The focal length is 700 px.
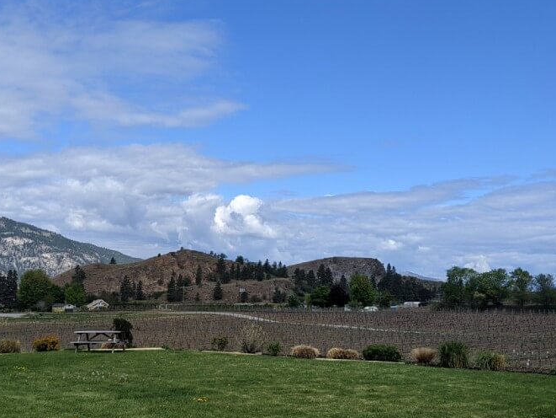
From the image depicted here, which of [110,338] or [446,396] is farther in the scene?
[110,338]

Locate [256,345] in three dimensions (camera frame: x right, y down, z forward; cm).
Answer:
(-125, 794, 4019)

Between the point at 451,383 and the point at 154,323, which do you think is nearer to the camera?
the point at 451,383

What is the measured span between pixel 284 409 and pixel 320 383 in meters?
4.45

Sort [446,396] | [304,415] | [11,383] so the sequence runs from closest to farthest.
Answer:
[304,415] → [446,396] → [11,383]

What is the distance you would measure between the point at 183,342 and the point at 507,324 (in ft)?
99.9

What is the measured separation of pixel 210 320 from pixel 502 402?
60984mm

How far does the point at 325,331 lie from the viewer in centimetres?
5218

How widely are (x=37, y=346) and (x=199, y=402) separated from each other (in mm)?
23369

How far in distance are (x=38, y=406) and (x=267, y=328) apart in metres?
42.7

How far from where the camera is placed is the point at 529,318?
65720 mm

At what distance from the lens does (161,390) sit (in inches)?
739

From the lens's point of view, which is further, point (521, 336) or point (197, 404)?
point (521, 336)

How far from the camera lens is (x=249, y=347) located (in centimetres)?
3660

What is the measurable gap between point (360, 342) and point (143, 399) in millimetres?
30049

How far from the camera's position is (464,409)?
1565 cm

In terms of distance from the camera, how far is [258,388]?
63.4 ft

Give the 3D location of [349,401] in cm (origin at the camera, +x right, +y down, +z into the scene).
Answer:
(170, 464, 1688)

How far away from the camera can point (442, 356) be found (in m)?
27.8

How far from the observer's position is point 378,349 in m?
30.6

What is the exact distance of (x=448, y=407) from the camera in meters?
16.0

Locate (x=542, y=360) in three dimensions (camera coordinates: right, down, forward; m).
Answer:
(12.18, 7.05, 33.22)

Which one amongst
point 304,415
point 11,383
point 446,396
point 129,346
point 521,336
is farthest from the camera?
point 521,336
